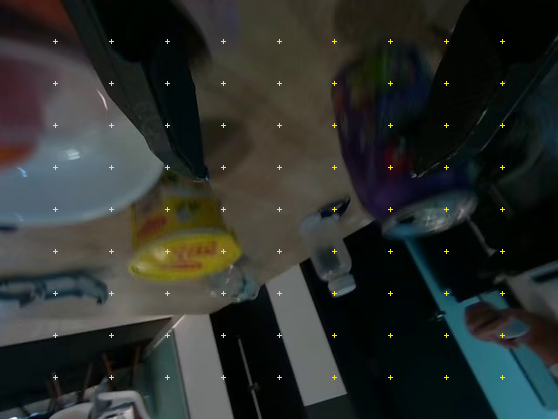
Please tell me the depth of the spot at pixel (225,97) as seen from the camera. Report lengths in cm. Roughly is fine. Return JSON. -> {"answer_cm": 30}
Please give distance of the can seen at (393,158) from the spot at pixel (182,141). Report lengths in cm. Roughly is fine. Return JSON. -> {"answer_cm": 14}
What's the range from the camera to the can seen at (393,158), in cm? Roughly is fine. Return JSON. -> {"answer_cm": 19}
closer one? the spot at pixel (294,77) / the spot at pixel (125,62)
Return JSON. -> {"answer": "spot at pixel (125,62)"}
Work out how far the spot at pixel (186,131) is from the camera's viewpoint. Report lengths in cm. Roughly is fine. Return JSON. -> {"answer_cm": 9}
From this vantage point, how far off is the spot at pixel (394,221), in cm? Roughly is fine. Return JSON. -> {"answer_cm": 20}
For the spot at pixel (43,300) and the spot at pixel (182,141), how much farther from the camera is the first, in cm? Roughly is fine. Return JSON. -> {"answer_cm": 39}
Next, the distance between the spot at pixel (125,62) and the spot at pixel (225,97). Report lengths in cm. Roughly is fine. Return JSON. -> {"answer_cm": 25}
